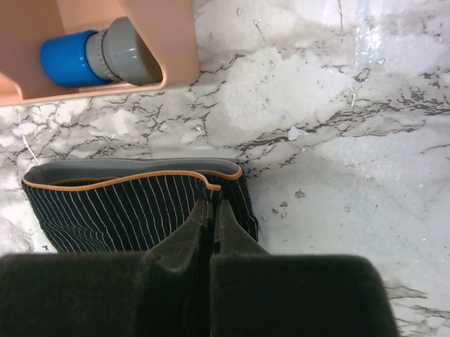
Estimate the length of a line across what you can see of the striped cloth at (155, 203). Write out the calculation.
Physical span ≈ 13.9 cm
Opposite edges: (32, 207), (250, 201)
Span in pixels = sqrt((250 - 32)^2 + (207 - 201)^2) = 218 px
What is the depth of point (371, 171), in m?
0.15
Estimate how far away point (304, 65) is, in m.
0.14
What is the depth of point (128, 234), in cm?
17.2
